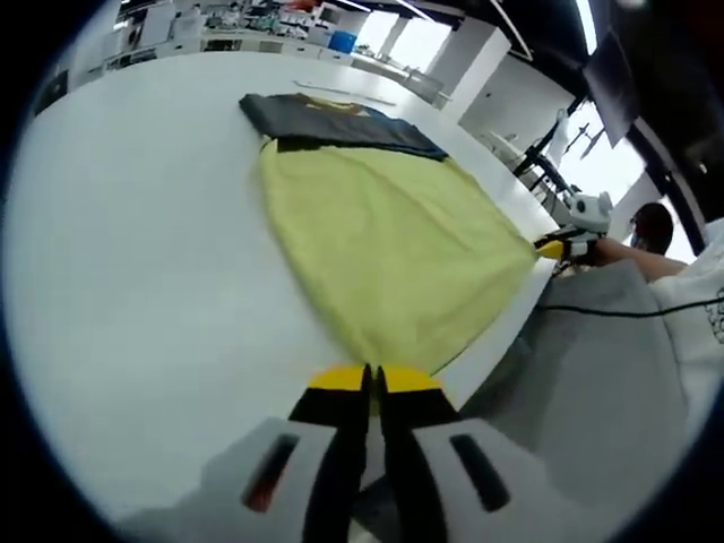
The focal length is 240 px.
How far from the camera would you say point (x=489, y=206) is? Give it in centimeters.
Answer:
35.7 centimeters.
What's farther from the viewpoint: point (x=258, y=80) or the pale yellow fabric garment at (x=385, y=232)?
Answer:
Point (x=258, y=80).
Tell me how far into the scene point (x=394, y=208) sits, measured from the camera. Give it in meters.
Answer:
0.225 meters.
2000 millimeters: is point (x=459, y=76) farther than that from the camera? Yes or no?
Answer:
Yes.
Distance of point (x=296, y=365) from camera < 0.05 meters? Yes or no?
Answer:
No.
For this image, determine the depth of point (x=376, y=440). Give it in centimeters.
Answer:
10.4 centimeters.
